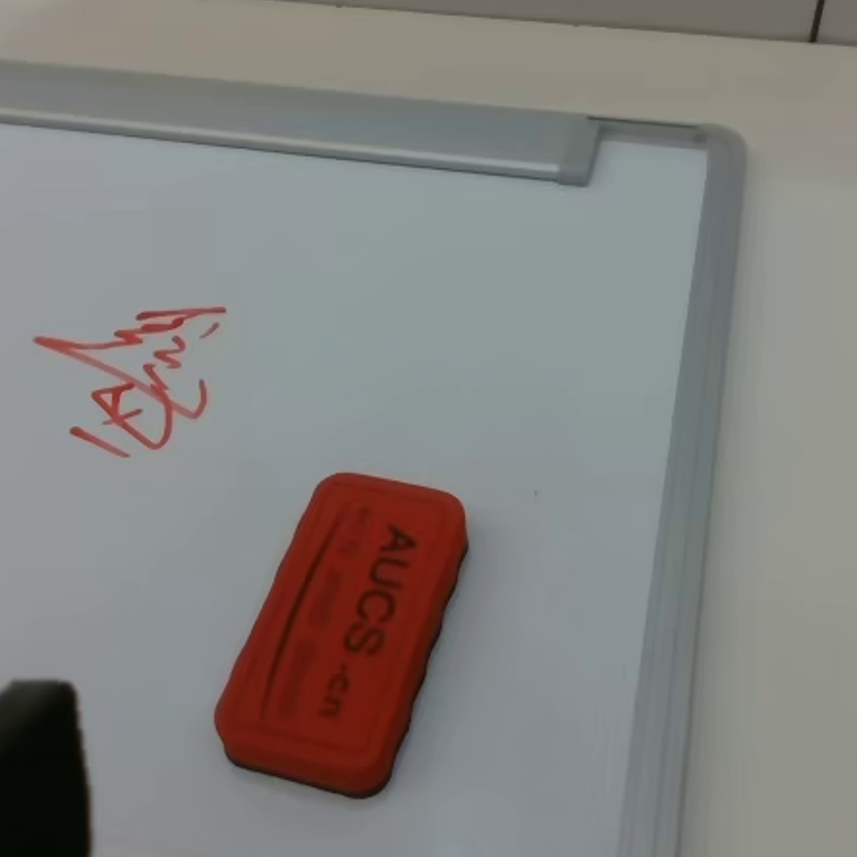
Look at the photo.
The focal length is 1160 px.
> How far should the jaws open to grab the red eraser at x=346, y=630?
59 millimetres or so.
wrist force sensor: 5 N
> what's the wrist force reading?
The wrist force sensor reads 5 N.
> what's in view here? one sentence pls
A grey-framed whiteboard with some red marker scribble and a red eraser on it, plus a dark object at the lower left edge.
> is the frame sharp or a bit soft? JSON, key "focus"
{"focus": "a bit soft"}
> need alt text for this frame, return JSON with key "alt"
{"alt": "Red eraser lying on a whiteboard next to a red marker scribble"}
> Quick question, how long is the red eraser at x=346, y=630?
It comes to about 112 millimetres.
